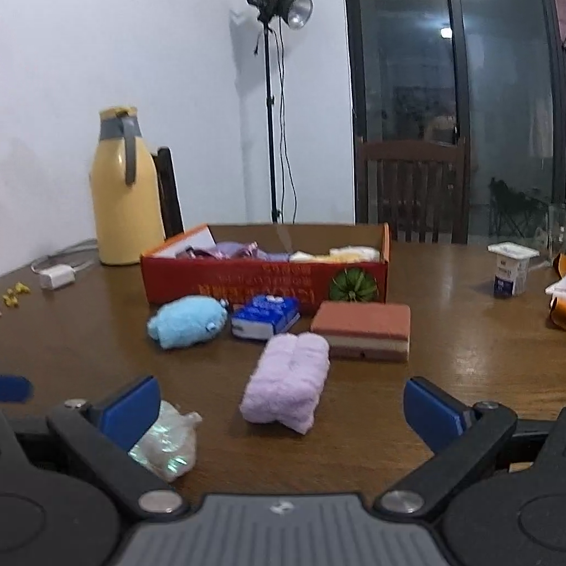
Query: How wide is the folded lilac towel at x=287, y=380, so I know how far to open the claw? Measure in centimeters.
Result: 5.6 cm
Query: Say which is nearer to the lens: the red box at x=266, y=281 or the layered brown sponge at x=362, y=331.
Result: The layered brown sponge
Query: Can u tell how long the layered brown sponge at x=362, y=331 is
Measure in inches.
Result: 3.9 in
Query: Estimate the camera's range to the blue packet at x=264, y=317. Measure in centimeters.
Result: 44.3 cm
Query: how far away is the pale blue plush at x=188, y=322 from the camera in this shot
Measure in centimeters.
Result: 42.8 cm
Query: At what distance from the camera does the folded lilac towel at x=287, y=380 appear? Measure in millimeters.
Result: 300 mm
